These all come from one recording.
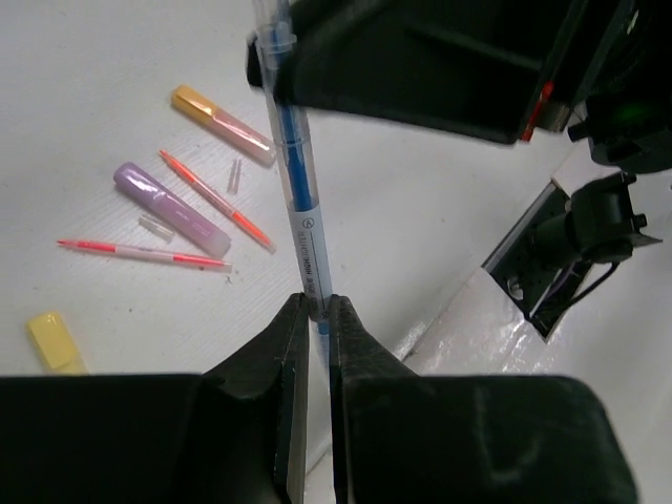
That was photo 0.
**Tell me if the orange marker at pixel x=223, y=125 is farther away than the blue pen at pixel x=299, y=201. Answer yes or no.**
yes

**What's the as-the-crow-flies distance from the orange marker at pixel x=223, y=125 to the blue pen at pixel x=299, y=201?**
0.339 m

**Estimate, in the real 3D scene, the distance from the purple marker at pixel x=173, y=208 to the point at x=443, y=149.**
0.341 m

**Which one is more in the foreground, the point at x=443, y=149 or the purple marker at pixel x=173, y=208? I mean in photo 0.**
the purple marker at pixel x=173, y=208

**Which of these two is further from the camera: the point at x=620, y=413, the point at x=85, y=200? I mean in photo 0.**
the point at x=620, y=413

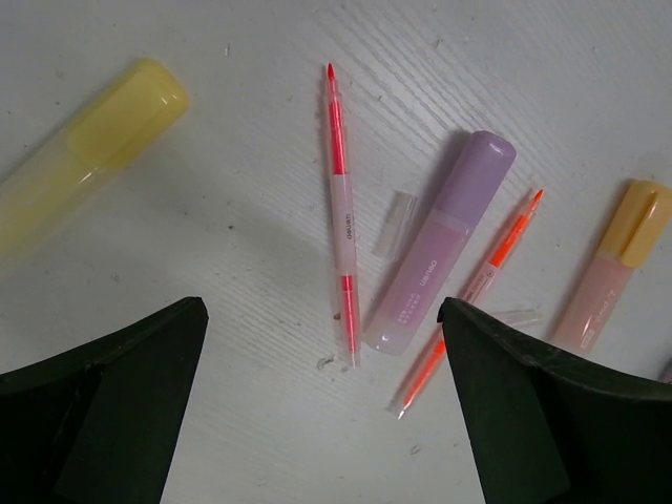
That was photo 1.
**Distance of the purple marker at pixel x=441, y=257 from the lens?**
0.197 m

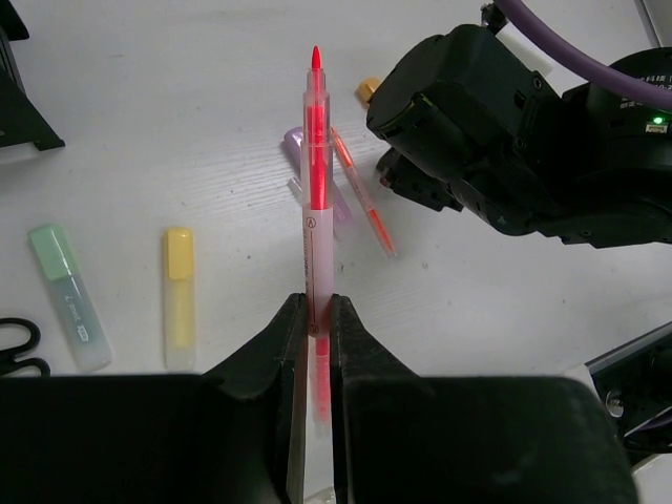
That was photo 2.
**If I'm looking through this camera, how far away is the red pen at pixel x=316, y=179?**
0.126 m

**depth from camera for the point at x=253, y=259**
0.372 m

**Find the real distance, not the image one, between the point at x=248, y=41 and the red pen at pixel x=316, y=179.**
0.347 m

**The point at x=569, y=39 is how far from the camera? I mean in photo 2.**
0.540 m

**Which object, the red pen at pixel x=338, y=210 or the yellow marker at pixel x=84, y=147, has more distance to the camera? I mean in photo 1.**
the red pen

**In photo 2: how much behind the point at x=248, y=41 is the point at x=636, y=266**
0.105 m

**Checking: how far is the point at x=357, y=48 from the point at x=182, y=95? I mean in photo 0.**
0.367 m

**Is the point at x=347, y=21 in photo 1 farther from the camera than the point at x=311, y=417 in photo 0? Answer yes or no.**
no

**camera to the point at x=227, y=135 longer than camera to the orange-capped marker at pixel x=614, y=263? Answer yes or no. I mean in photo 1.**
no

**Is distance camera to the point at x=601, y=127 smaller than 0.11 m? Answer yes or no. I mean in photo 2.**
no

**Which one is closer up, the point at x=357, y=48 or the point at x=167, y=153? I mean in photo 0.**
the point at x=357, y=48

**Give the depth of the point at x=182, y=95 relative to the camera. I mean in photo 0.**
0.406 m

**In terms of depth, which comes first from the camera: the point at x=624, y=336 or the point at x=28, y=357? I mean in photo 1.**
the point at x=28, y=357

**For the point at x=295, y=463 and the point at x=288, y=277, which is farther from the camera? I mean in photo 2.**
the point at x=288, y=277

